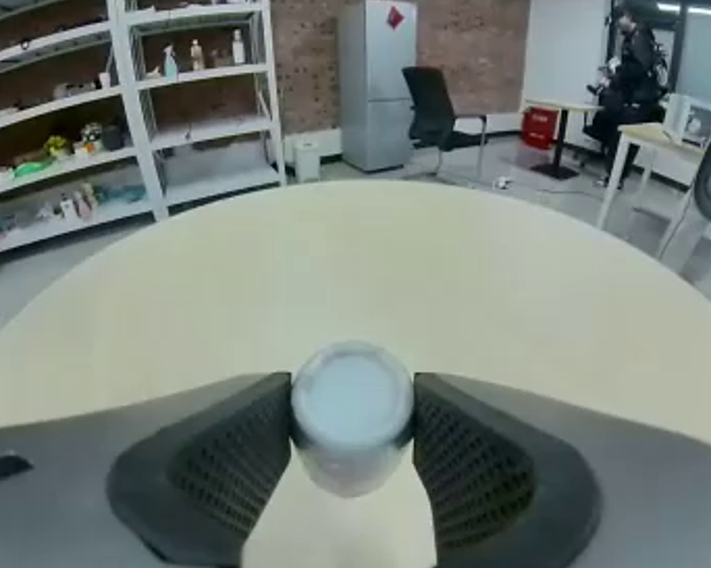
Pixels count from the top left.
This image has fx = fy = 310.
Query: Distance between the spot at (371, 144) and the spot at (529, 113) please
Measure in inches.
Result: ~105.5 in
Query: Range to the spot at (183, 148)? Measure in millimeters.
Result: ~2427 mm
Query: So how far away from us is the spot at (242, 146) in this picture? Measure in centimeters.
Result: ~265.3 cm
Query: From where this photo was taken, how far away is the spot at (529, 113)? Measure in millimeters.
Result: ~3636 mm
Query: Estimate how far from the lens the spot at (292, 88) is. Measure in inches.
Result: ~101.8 in
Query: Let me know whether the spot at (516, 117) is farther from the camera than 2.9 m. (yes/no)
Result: yes
